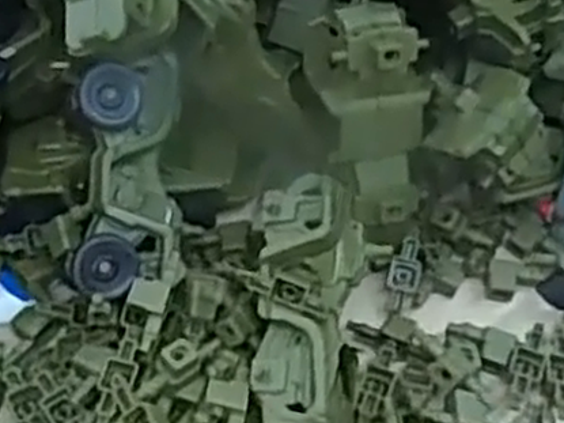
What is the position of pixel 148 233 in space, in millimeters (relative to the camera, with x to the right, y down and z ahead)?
(-90, 14, 683)

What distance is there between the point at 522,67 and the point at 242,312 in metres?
0.251

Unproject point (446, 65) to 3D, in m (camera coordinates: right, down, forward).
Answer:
(0.130, -0.116, 0.814)

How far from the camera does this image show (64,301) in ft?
2.324

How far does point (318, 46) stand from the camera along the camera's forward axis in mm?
715

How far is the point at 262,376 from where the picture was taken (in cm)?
63.9

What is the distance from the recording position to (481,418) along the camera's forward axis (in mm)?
676

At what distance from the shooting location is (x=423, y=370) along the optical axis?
26.93 inches

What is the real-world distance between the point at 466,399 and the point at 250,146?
0.231m

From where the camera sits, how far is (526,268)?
0.765m

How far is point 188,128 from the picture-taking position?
2.404 ft

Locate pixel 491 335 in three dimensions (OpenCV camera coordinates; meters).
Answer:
(0.141, 0.083, 0.719)

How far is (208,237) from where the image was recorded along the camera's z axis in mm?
739

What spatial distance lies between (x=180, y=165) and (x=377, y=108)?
155mm

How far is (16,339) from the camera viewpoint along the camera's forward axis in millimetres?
691

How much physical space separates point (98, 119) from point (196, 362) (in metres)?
0.170

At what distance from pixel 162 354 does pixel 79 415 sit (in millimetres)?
62
